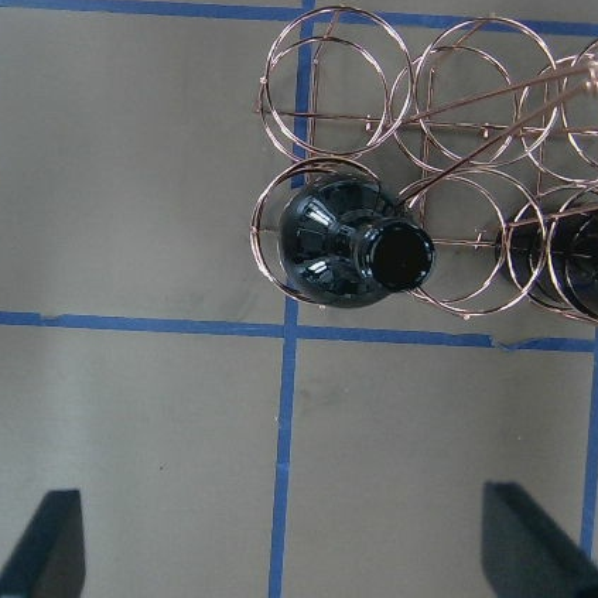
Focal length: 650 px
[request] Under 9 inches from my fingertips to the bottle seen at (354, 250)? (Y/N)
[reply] Y
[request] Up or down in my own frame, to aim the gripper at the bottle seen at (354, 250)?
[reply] up
